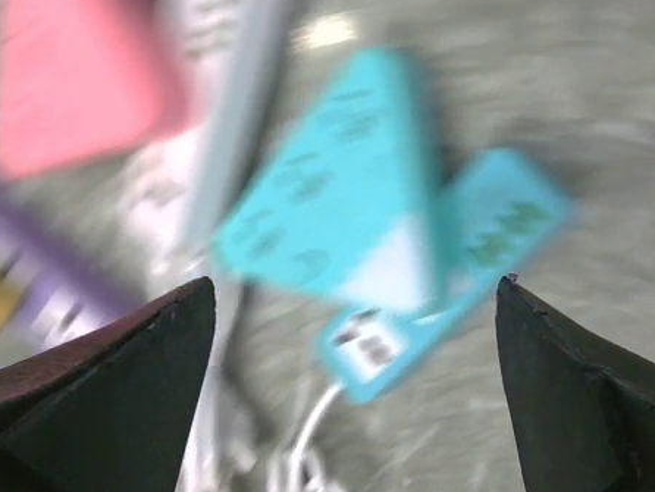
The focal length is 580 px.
Prompt: Looking at this photo, what's the depth of the point at (40, 259), in cm?
Response: 37.4

Prompt: Where along the depth axis is the point at (419, 276), counting from the camera, in cm?
Response: 26.8

Prompt: Which is farther out, the point at (166, 388) or the point at (132, 28)?
Response: point at (132, 28)

Prompt: Give me the range from the camera to the point at (555, 244). [cm]
Response: 31.6

Prompt: Tell me the depth offset from the point at (530, 438) to the point at (131, 166). [cm]
Response: 21.6

